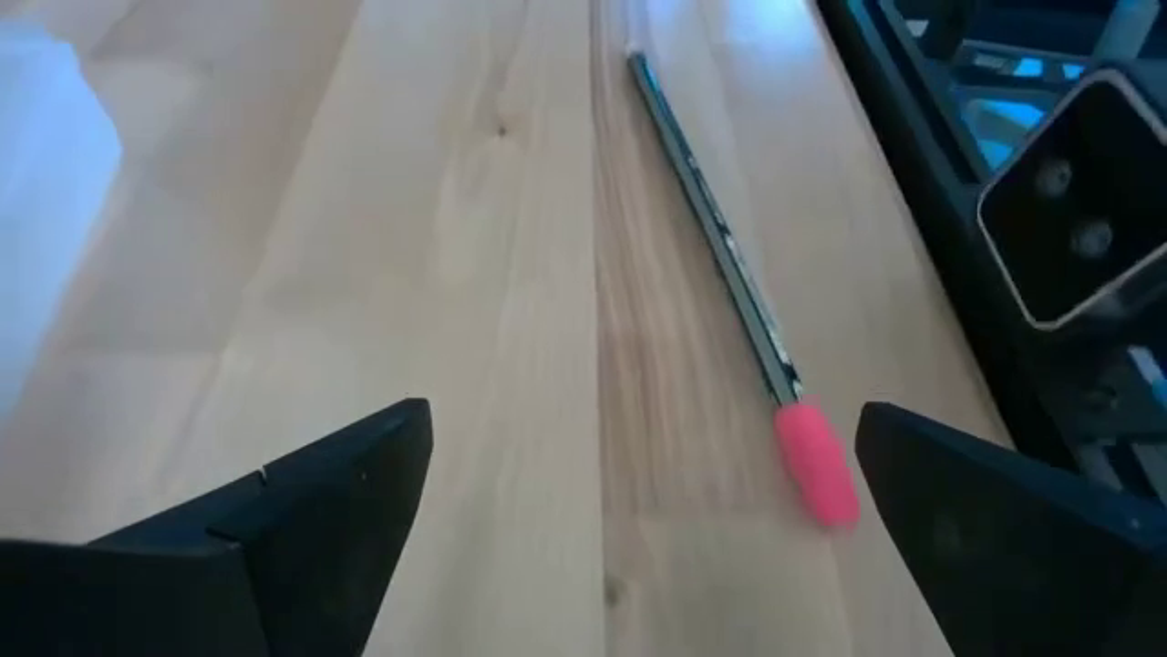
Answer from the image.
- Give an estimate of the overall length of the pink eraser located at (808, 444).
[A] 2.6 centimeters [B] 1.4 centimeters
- A
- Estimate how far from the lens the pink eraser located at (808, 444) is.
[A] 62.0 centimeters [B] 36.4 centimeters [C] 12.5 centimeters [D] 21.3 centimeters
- C
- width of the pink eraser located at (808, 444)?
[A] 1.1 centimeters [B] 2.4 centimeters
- A
